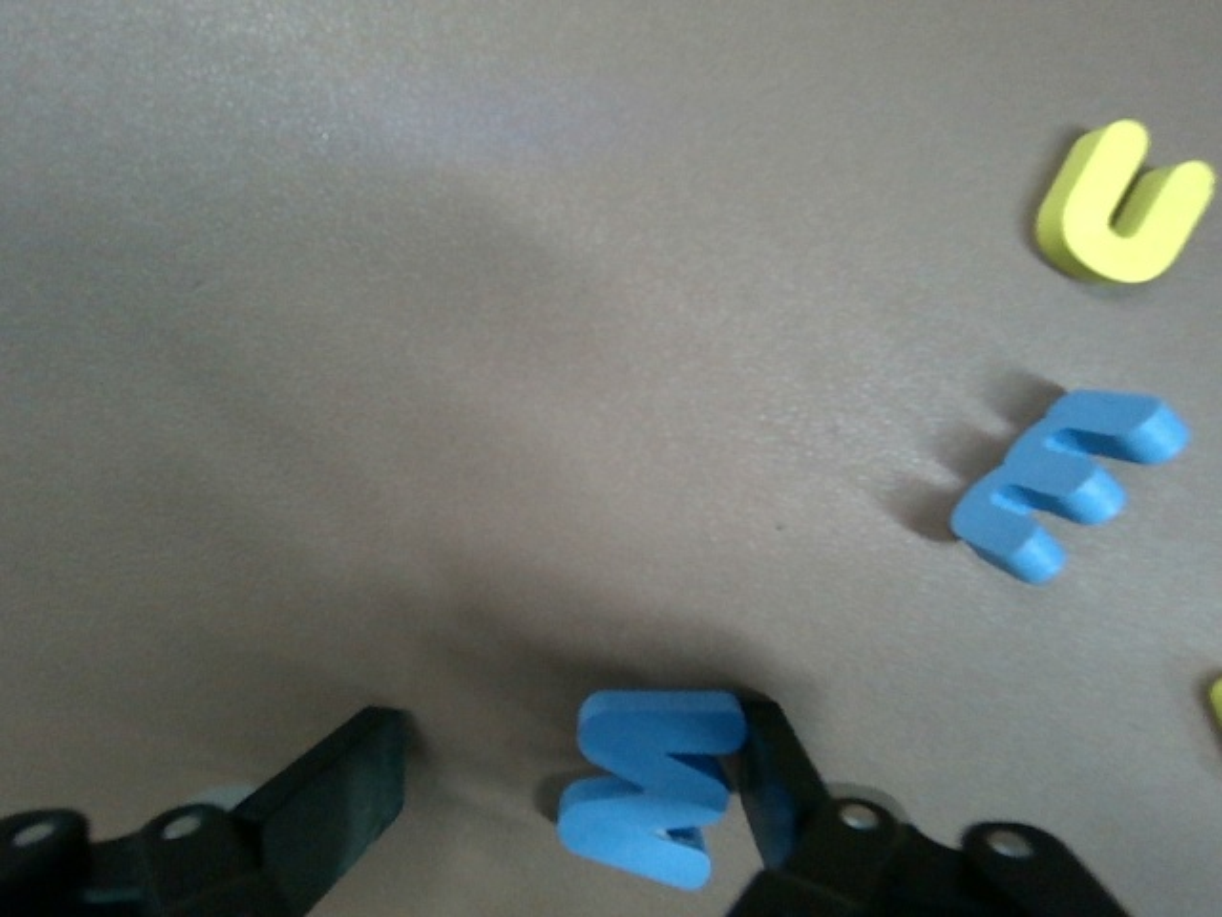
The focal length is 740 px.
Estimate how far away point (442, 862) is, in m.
0.147
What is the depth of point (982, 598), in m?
0.146
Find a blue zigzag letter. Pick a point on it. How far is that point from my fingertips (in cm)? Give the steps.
Where the fingertips would meet: pixel (570, 746), depth ≈ 16.4 cm
Blue zigzag letter: pixel (634, 820), depth ≈ 14.1 cm
Ahead = object depth − fingertip depth = 14.1 − 16.4 = -2.3 cm
Right of the fingertips ≈ 1.4 cm
Down from the fingertips ≈ 0.5 cm
Distance = √(ahead² + right² + down²) = √((-2.3)² + 1.4² + 0.5²) = 2.7 cm
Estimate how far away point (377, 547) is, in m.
0.136
